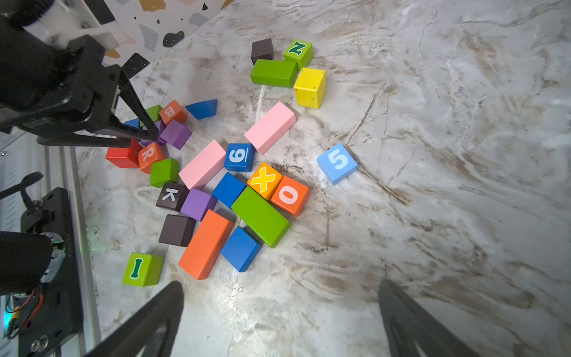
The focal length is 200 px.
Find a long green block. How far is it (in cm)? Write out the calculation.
Pixel: (252, 208)
Endpoints: (238, 196), (282, 236)
Span in the image = √((282 − 238)² + (236 − 196)²) = 59 px
Physical span ≈ 6.1 cm
Distance = focal length × physical span / span in the image = 200 × 6.1 / 59 = 20.7 cm
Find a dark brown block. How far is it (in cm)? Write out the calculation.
Pixel: (262, 47)
Endpoints: (251, 53), (273, 48)
Span in the image = √((273 − 251)² + (53 − 48)²) = 23 px
Physical span ≈ 3.2 cm
Distance = focal length × physical span / span in the image = 200 × 3.2 / 23 = 27.8 cm
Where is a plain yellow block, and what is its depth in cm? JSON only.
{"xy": [310, 86], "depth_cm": 22.6}
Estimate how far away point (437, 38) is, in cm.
24.4
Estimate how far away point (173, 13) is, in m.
0.406
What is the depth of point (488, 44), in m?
0.226
